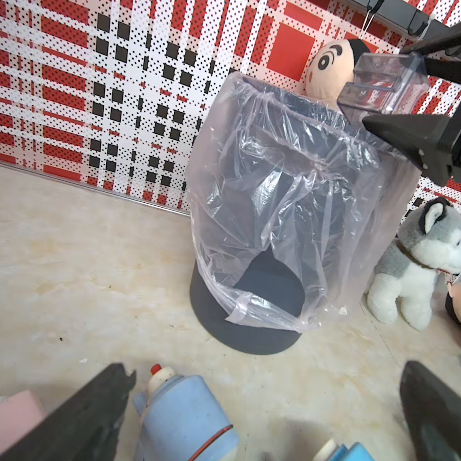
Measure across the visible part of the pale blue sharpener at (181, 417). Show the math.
Actual size ~ 6.9 cm
Edges: (139, 417), (227, 417)
Size in pixels = 227 - 139 = 88 px
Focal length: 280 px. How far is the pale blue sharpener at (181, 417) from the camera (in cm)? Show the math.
Distance from the camera = focal length * actual size / size in pixels = 280 * 6.9 / 88 = 22.0 cm
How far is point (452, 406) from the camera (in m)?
0.073
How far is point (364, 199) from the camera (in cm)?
23.9
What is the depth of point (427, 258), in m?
0.500
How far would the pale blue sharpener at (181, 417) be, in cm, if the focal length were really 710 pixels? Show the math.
Distance from the camera = focal length * actual size / size in pixels = 710 * 6.9 / 88 = 55.7 cm
